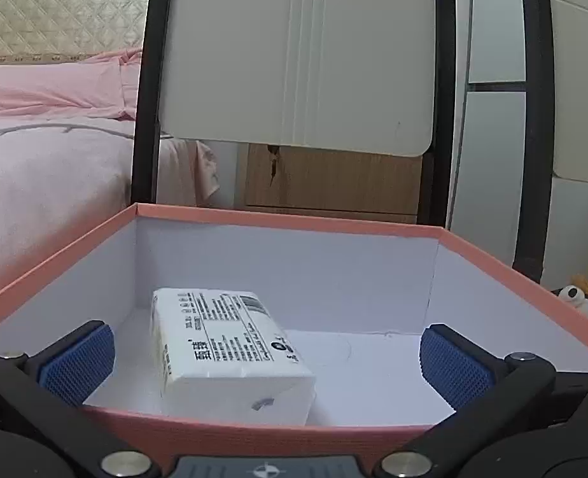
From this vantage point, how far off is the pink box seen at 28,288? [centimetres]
21.5

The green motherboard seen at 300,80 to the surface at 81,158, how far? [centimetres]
not in view

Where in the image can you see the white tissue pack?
230,352

